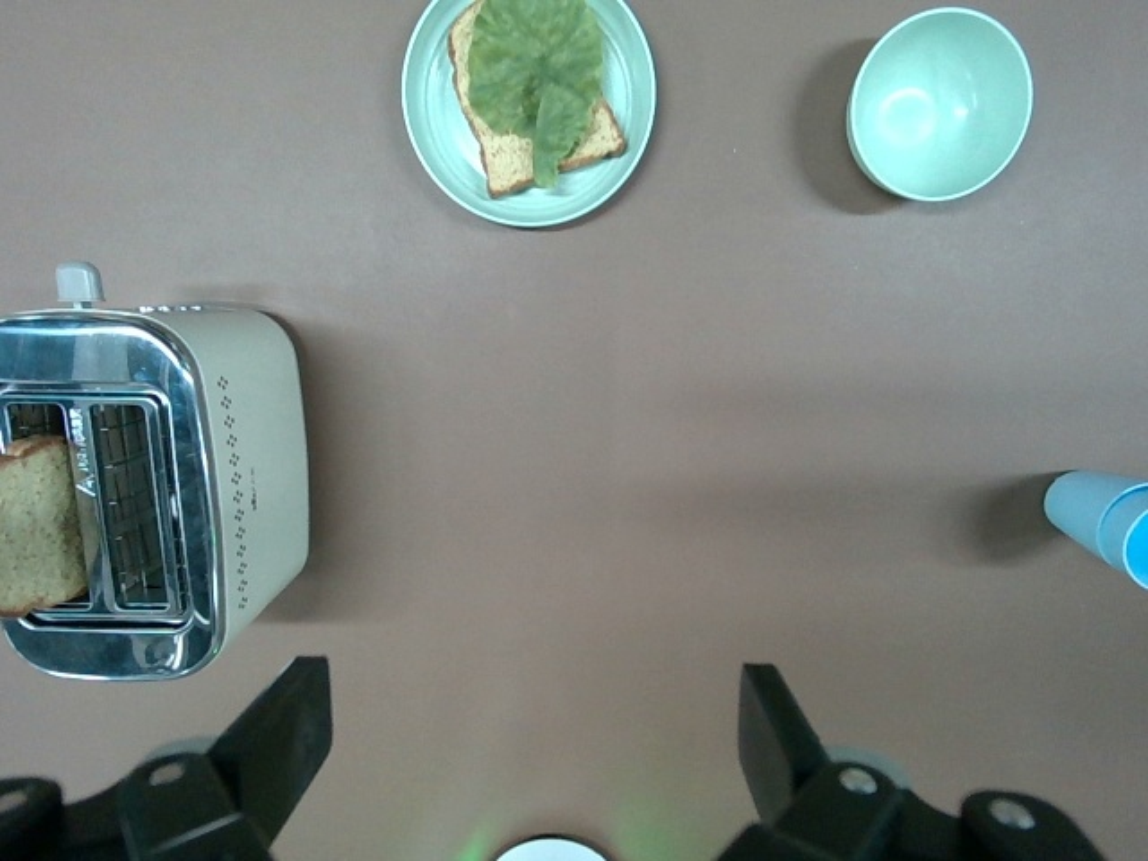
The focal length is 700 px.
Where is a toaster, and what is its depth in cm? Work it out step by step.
Pixel: (173, 402)
Edge pixels: (154, 307), (154, 678)
Apparent size = 678 - 307 = 371 px
Actual size: about 25.4 cm
Distance from the camera = focal length * actual size / apparent size = 700 * 25.4 / 371 = 47.9 cm
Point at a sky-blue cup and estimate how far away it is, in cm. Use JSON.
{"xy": [1098, 510], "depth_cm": 55.6}
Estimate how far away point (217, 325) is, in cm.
49.7
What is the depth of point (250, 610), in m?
0.516
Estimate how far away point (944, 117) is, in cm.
55.6
